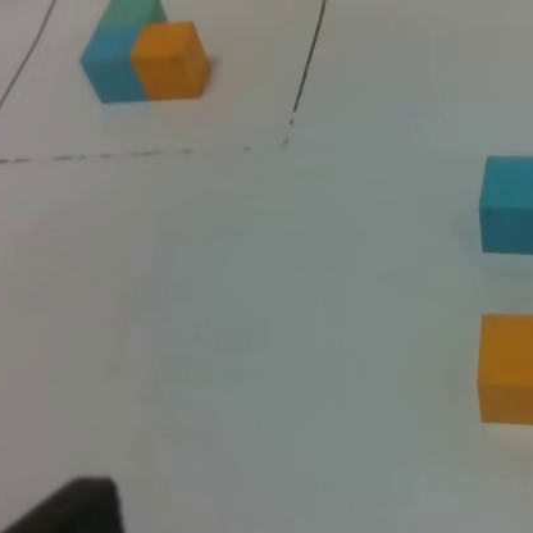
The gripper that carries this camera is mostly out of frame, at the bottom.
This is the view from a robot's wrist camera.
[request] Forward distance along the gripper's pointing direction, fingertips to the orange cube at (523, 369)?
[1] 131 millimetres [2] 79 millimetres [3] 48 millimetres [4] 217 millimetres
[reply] 4
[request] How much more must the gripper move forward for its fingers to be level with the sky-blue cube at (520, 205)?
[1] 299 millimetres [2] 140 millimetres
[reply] 1
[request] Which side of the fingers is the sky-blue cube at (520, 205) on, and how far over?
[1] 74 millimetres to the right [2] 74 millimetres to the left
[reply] 1
